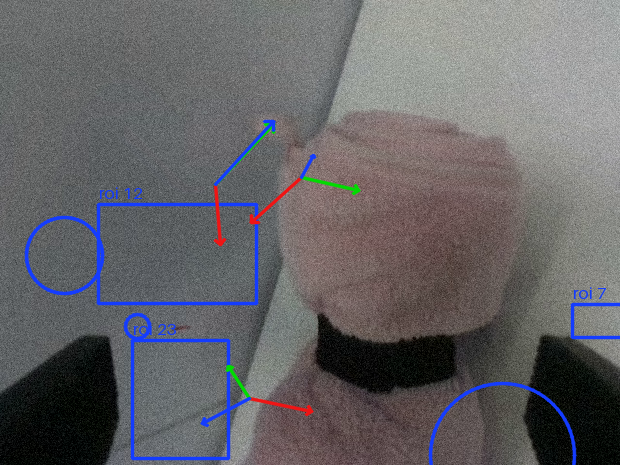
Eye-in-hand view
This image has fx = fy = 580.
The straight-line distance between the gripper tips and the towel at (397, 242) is 0.094 m.
